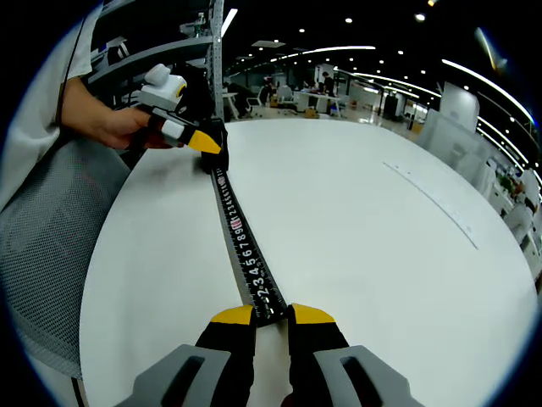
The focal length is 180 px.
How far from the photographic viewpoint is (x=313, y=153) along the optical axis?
369 millimetres

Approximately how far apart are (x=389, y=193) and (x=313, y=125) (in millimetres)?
454

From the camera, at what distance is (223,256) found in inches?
6.63

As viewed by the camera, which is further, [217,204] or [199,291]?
[217,204]

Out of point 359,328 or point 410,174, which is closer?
point 359,328

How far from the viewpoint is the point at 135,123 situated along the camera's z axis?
0.196 m

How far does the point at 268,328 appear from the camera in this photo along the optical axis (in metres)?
0.109

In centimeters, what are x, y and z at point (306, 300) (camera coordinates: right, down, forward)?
(2.8, 7.1, 13.5)

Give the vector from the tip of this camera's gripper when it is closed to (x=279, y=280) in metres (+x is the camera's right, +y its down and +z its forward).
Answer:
(0.002, -0.004, 0.025)

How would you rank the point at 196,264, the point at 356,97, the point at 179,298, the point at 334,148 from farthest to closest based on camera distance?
the point at 356,97 → the point at 334,148 → the point at 196,264 → the point at 179,298

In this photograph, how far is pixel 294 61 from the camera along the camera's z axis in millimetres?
4042

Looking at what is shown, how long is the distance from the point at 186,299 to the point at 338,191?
9.51 inches

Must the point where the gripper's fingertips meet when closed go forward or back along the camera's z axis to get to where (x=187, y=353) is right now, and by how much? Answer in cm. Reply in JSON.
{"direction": "back", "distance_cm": 7.8}

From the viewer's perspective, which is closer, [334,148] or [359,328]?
[359,328]

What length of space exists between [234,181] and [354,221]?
18.8cm

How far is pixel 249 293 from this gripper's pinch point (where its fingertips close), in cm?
2.4

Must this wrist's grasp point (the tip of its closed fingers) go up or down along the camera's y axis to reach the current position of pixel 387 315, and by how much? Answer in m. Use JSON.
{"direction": "down", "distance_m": 0.026}

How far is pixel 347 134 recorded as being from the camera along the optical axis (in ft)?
1.755

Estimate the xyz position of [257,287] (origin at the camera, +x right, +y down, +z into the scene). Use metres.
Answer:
(-0.012, 0.058, 0.134)

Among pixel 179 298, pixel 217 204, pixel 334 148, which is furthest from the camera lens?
pixel 334 148

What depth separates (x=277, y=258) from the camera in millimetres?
169

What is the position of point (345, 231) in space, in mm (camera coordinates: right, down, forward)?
(84, 19, 196)

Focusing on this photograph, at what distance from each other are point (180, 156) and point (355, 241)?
1.321 ft

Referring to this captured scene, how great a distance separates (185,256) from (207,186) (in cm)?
13.5

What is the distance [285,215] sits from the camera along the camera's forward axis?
0.216 m

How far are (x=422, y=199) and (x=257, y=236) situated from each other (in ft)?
1.007

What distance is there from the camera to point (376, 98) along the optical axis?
4.001 metres
